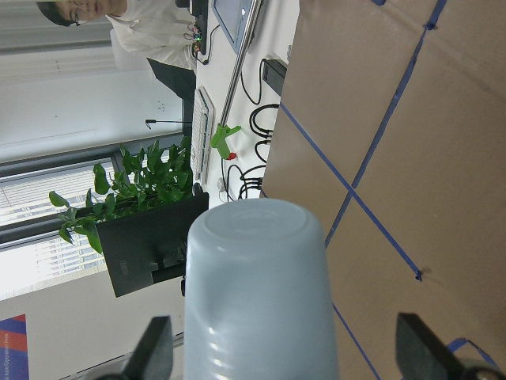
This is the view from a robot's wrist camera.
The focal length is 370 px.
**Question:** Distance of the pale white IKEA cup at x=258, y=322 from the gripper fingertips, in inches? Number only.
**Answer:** 0.8

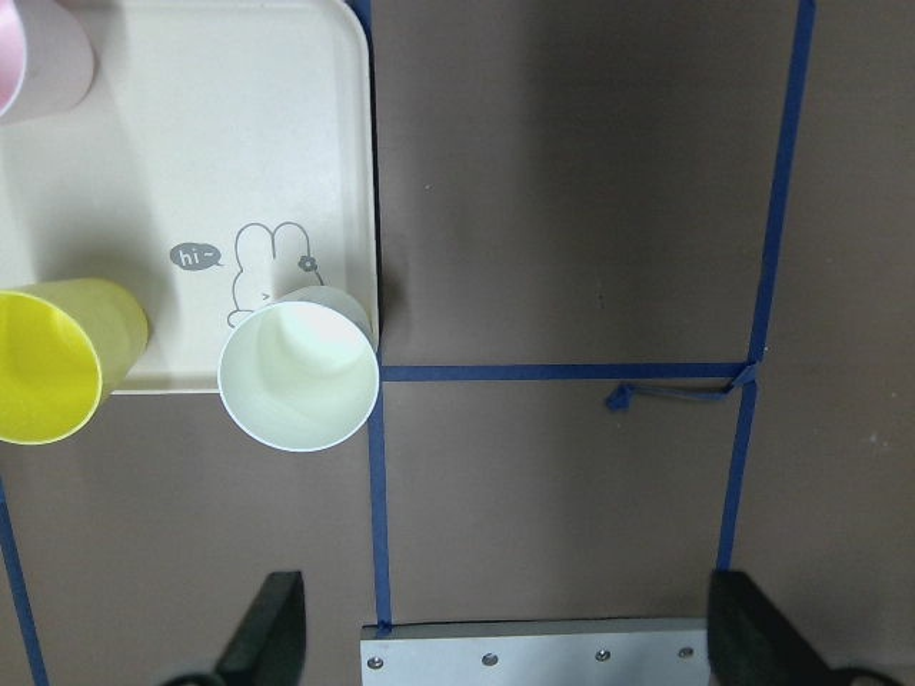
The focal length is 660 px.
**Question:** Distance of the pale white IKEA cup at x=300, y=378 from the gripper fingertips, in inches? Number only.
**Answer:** 10.3

